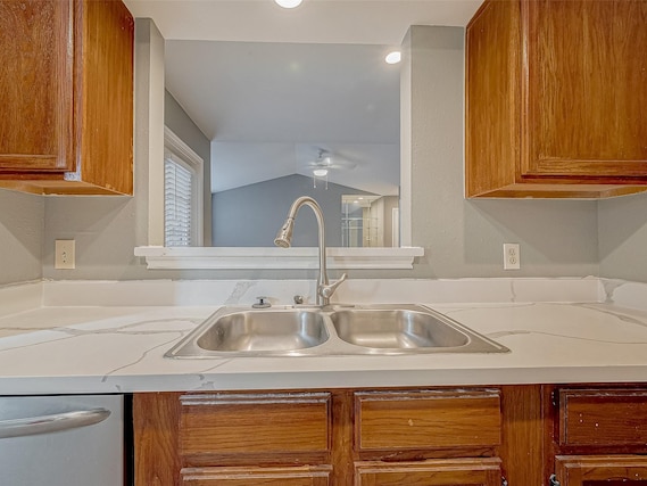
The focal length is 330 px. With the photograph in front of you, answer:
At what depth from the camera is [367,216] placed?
11.4 feet

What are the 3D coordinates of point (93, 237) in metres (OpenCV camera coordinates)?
(-0.90, -0.02, 1.26)

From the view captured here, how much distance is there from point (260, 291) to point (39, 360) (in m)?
0.71

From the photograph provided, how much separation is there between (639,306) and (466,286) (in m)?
0.58

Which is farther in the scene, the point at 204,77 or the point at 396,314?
the point at 204,77

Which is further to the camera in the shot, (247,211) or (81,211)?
(247,211)

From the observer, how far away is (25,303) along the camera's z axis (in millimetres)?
1143

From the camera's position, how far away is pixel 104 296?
1.24m

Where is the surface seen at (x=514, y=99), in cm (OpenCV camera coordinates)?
(60, -45, 109)

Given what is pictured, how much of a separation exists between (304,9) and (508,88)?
2.54ft

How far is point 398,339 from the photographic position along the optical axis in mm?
1235

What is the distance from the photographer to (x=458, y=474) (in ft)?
2.33

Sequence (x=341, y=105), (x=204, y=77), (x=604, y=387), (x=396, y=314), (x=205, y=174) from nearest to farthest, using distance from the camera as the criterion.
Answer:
1. (x=604, y=387)
2. (x=396, y=314)
3. (x=204, y=77)
4. (x=341, y=105)
5. (x=205, y=174)

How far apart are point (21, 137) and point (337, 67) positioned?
4.78 feet

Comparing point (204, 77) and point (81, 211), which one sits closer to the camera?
point (81, 211)

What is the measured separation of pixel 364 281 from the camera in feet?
4.39

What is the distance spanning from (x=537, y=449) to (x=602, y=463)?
0.14 metres

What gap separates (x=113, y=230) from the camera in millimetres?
1267

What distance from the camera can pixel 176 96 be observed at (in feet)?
6.81

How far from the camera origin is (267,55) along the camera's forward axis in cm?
172

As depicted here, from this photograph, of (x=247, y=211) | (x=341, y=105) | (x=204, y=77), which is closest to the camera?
(x=204, y=77)

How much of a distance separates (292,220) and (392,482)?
2.58 feet

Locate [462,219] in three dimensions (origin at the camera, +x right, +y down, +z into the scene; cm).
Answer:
(56, -10, 138)
